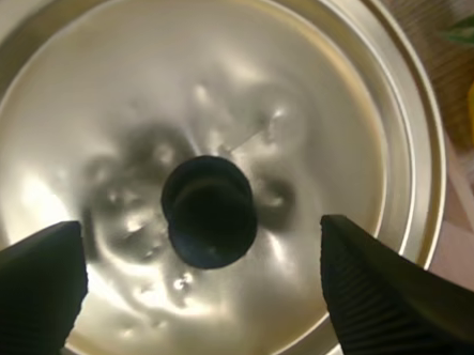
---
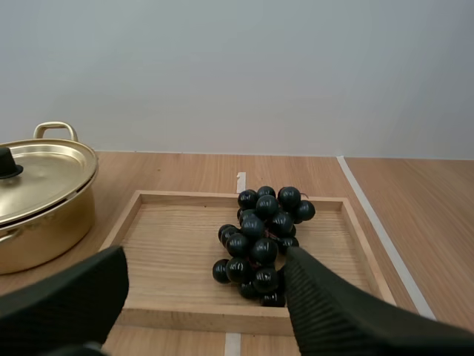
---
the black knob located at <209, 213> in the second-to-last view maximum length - 3.4 cm
